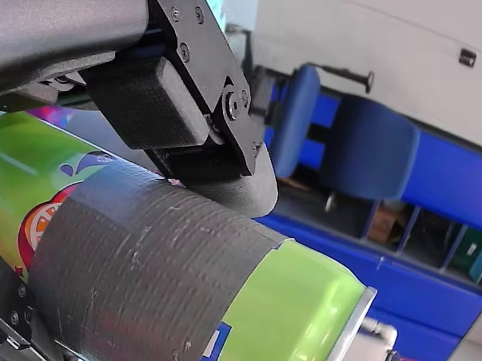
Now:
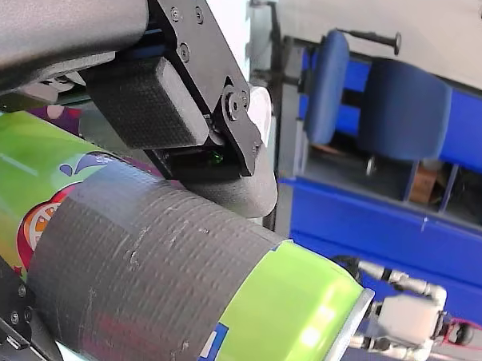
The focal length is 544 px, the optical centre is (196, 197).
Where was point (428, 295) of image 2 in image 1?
[378, 334]
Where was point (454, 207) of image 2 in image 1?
[413, 248]
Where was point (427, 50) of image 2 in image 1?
[399, 90]
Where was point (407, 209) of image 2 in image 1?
[364, 247]
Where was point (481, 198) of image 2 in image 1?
[441, 241]
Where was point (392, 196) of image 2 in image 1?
[349, 233]
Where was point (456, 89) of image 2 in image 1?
[424, 130]
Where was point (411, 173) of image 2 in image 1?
[371, 212]
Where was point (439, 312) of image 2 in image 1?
[388, 351]
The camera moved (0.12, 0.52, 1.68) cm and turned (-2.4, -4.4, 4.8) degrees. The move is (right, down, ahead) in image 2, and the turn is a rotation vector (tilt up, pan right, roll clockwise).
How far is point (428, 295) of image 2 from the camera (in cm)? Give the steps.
In image 1: (378, 334)
Lens distortion: too large to triangulate
Depth ~ 197.7 cm
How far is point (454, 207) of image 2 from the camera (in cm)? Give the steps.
In image 1: (413, 248)
Lens distortion: too large to triangulate
Depth ~ 285.9 cm
